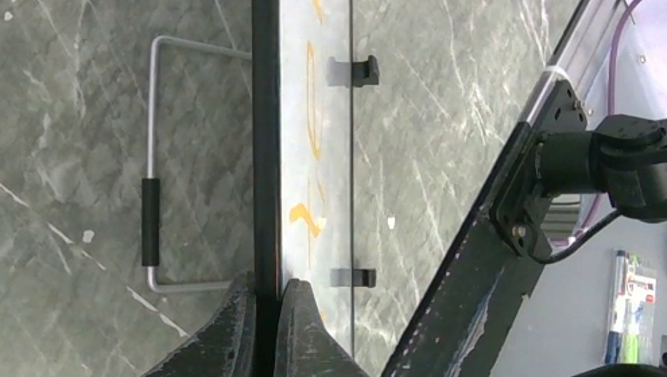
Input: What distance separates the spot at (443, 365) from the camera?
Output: 51.5 centimetres.
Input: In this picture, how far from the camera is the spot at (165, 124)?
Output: 35.0 centimetres.
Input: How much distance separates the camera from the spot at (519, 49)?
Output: 60.8 centimetres.
